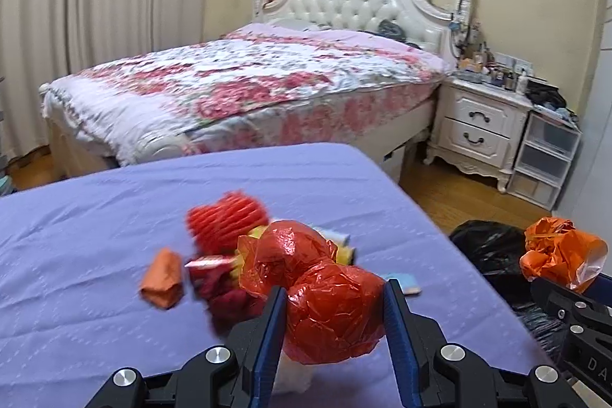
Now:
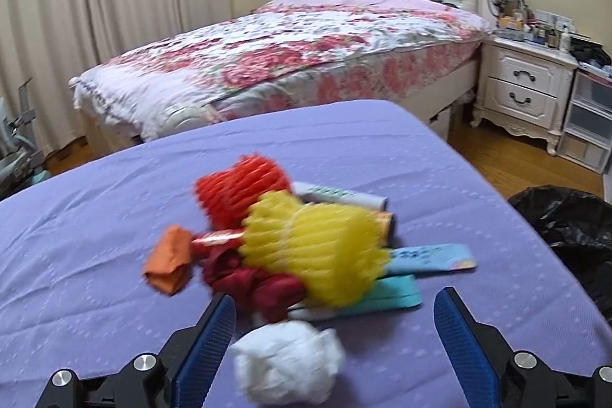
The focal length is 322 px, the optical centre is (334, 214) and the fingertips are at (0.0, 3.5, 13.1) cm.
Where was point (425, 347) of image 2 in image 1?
[377, 353]
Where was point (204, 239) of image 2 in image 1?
[197, 262]
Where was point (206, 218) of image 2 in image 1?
[195, 244]
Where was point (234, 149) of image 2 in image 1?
[214, 182]
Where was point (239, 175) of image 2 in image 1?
[230, 210]
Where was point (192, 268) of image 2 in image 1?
[184, 287]
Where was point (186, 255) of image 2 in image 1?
[179, 275]
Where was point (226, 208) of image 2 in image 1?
[216, 237]
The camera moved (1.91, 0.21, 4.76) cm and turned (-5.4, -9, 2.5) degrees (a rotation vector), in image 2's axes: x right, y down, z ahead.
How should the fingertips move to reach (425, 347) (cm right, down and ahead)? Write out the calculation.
Match in image 1: (377, 353)
Lens distortion: large, but it has little effect on this depth
Corrected for the turn = (377, 353) rotated by (5.4, 9, -2.5) degrees = (433, 319)
Parallax in y = 319 - 347 = -28 px
Pixels from centre = 319 - 214 = 105 px
Depth = (focal length * move down - pixels from centre * move ahead) / parallax = (322 * 0.21 - 105 * 4.76) / (-28) = (67.62 - 499.8) / (-28) = -432.18 / (-28) = 15.4 cm
Right of the camera: about 4.8 cm
Down from the camera: about 7.0 cm
Offset = (right, down, depth) - fingertips = (4.8, 7.0, 15.4) - (0.0, 3.5, 13.1) = (4.8, 3.5, 2.3) cm
If I closed now, would that point be between the fingertips? no
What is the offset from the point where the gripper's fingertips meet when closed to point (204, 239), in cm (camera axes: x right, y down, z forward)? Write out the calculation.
Match in image 1: (197, 262)
Lens distortion: small
Corrected for the turn = (197, 262) rotated by (5.4, 9, -2.5) degrees = (256, 234)
Parallax in x = 256 - 204 = 52 px
Pixels from centre = 256 - 334 = -78 px
Depth = (focal length * move right - pixels from centre * move ahead) / parallax = (322 * 1.91 - (-78) * 4.76) / 52 = (615.02 - (-371.28)) / 52 = 986.3 / 52 = 19.0 cm
Right of the camera: about -8.2 cm
Down from the camera: about 1.6 cm
Offset = (right, down, depth) - fingertips = (-8.2, 1.6, 19.0) - (0.0, 3.5, 13.1) = (-8.2, -1.9, 5.9) cm
If I closed now, would that point be between the fingertips? no
